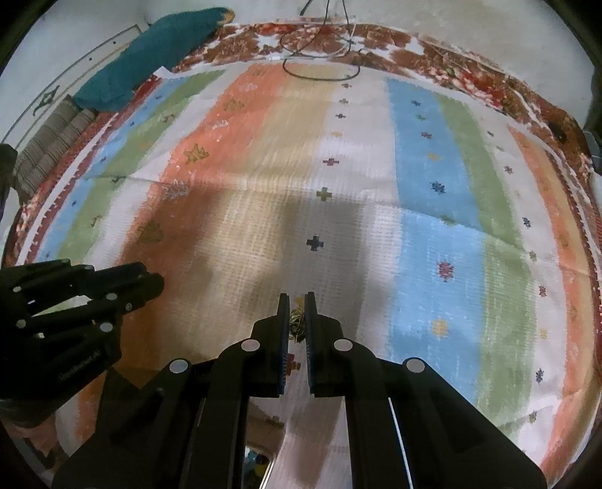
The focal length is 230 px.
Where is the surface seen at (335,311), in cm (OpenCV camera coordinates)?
(3.1, 5.6, 19.5)

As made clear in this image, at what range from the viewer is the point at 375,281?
203 mm

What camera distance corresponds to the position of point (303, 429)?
149 mm

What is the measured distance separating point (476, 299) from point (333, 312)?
159mm

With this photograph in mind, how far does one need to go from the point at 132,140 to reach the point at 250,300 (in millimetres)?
410

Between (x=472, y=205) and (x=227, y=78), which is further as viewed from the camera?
(x=227, y=78)

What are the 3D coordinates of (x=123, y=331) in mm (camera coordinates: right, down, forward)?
(-187, 90, 180)

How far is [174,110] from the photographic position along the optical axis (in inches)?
14.29

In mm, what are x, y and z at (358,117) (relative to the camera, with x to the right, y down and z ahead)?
(92, -203, 316)

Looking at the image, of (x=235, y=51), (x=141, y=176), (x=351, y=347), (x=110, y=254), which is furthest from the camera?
(x=235, y=51)

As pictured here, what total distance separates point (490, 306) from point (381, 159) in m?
0.223

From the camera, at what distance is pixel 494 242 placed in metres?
0.214

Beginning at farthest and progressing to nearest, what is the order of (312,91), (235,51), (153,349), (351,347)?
(235,51) > (312,91) > (153,349) > (351,347)

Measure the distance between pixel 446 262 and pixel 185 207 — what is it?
29.9cm

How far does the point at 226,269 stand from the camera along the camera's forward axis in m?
0.217

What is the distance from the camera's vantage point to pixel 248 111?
1.090ft

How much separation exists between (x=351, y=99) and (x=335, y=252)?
296 mm

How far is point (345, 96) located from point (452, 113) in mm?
235

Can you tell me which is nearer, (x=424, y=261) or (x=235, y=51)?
(x=424, y=261)

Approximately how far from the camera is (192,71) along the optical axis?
0.470 m

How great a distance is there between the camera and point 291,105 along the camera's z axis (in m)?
0.335

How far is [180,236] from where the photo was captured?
233 millimetres
